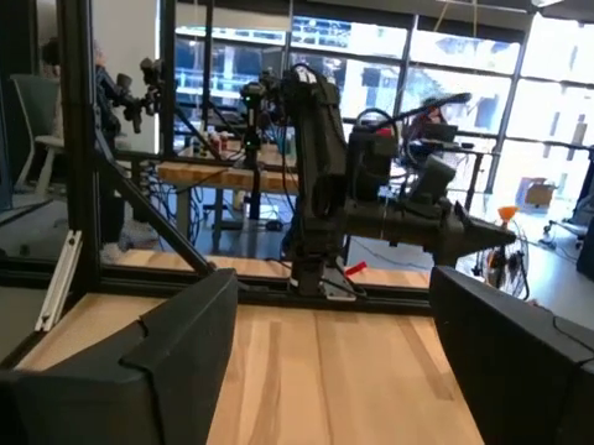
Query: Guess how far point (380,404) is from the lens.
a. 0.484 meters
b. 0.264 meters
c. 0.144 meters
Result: a
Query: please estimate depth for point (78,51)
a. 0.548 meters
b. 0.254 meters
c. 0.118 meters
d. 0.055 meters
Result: a
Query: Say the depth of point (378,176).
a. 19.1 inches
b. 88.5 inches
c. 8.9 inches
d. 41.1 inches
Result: a
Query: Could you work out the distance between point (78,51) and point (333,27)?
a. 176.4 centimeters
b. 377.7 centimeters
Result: b
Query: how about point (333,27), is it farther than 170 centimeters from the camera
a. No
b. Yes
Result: b
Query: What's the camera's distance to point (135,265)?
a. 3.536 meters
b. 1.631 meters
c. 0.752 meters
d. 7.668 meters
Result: c
